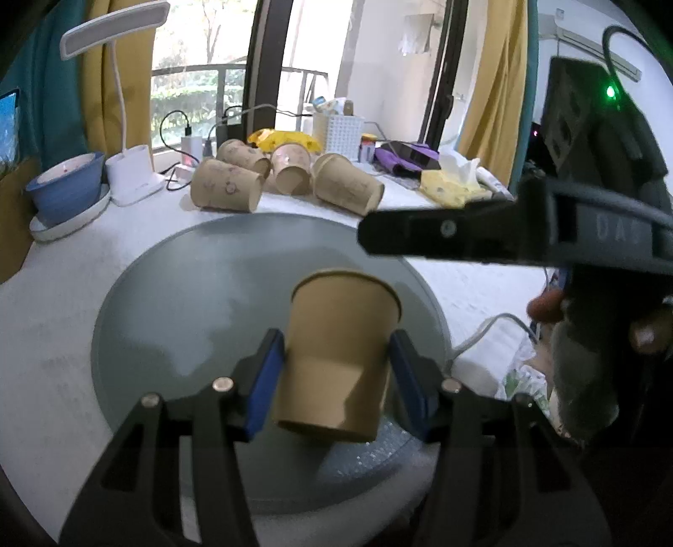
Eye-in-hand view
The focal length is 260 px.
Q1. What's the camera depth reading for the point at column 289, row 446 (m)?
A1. 0.115 metres.

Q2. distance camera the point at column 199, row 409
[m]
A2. 0.062 metres.

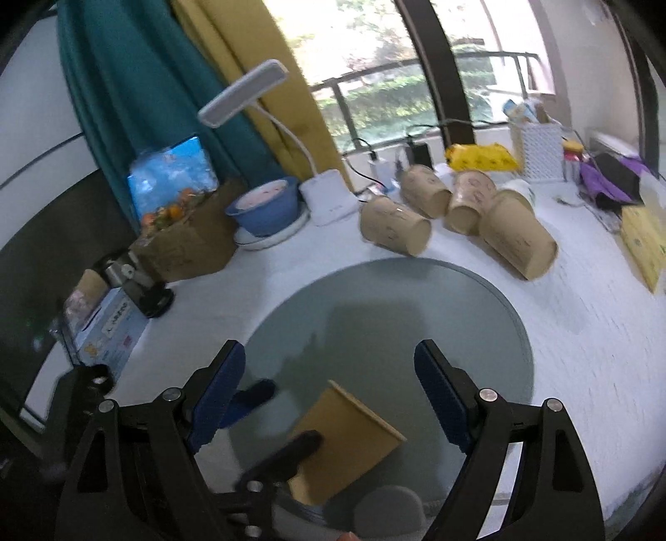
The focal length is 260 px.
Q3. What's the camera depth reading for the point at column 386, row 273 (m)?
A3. 0.321 metres.

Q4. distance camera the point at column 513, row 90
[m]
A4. 1.254 metres.

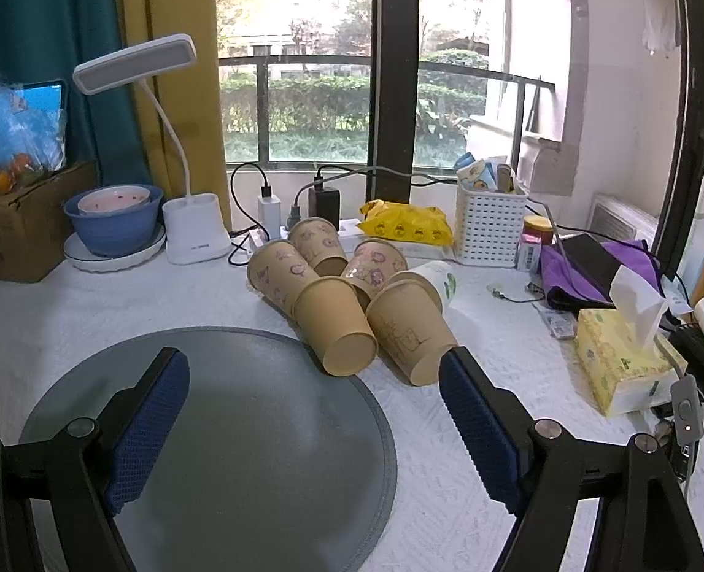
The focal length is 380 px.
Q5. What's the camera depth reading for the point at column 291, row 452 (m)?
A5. 0.261 metres.

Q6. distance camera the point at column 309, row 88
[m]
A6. 1.750 metres.

